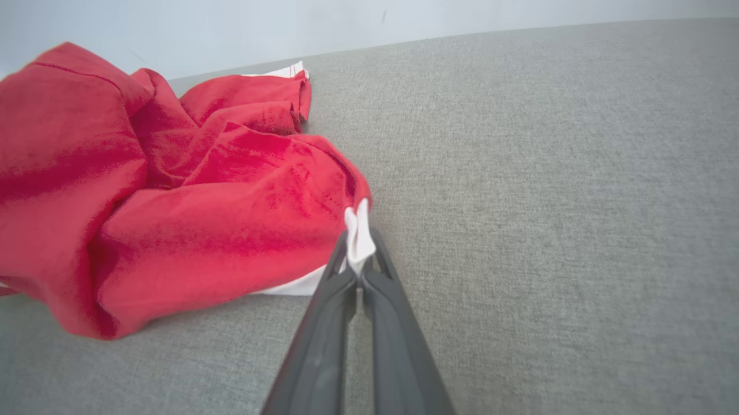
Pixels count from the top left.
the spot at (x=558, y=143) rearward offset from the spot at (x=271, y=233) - 2.7 cm
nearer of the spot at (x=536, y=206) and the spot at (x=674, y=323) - The spot at (x=674, y=323)
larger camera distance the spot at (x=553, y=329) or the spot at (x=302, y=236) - The spot at (x=302, y=236)
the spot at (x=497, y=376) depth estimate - 9.9 cm
